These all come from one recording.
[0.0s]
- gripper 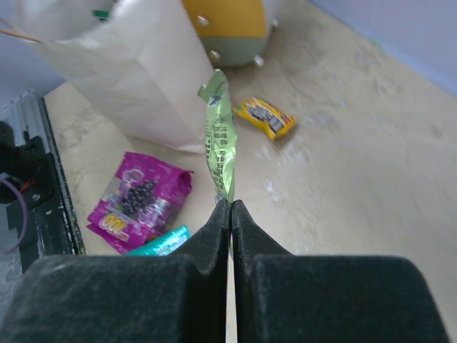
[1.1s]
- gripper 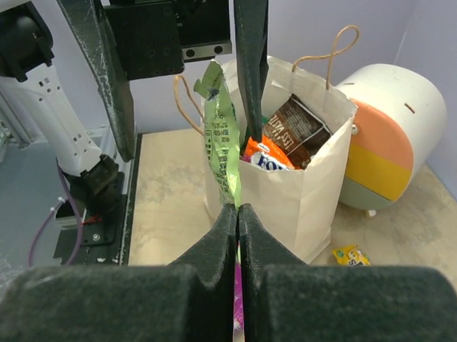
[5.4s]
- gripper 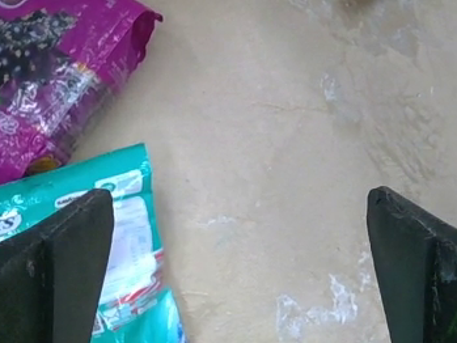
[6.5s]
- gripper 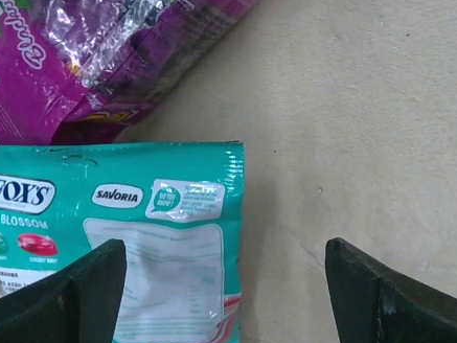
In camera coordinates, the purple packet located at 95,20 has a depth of 0.141 meters.
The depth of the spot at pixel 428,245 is 0.166 meters.
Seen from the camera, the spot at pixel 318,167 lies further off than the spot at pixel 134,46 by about 0.036 meters.
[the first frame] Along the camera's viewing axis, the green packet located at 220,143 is 0.140 meters out.
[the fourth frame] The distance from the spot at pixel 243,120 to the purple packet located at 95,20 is 0.074 meters.
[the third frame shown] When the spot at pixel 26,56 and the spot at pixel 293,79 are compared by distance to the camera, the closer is the spot at pixel 26,56.
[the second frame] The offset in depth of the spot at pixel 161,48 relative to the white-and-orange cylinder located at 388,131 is -0.281 meters.
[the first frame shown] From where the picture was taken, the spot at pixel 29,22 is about 0.418 meters away.
